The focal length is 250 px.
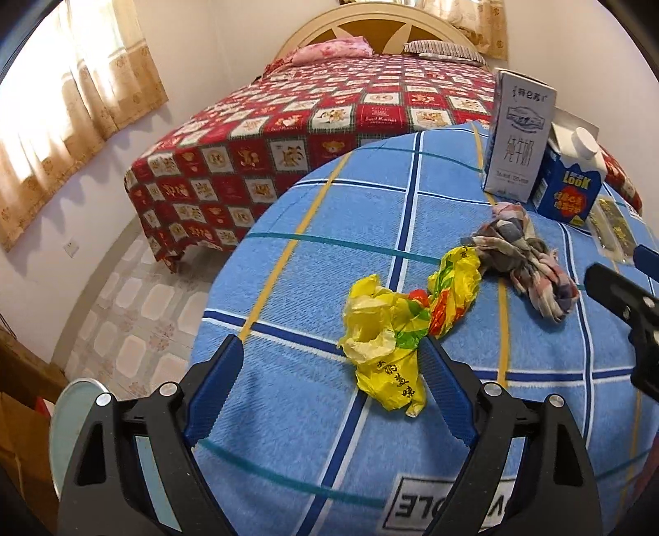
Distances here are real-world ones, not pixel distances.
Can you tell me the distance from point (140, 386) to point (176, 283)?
0.52 m

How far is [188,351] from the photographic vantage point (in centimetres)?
83.0

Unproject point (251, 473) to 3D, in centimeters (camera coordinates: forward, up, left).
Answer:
(9.5, -10.4, 4.0)

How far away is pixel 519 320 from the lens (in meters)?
0.13

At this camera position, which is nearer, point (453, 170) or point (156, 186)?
point (453, 170)

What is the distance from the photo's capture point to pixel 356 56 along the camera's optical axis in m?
1.34

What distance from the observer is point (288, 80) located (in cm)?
94.9

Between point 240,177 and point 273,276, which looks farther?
point 240,177

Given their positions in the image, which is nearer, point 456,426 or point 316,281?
point 456,426

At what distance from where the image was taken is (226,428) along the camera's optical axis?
0.367 feet

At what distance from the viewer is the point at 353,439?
0.11m

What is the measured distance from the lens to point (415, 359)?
0.11 metres

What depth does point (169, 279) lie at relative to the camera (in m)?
1.08

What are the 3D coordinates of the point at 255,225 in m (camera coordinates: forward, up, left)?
(0.222, 0.041, 0.067)

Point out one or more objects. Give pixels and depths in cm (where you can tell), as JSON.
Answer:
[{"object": "tall grey milk carton", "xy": [521, 136], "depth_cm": 15.6}, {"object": "counter", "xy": [288, 412], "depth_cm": 11.7}, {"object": "white cap", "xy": [585, 142]}, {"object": "crumpled yellow plastic bag", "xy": [396, 330], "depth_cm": 11.3}, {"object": "crumpled patterned wrapper", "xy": [523, 256], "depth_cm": 13.6}]

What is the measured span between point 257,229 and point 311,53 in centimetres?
194.2

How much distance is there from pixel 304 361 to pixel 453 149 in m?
0.29

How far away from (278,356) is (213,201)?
0.67m
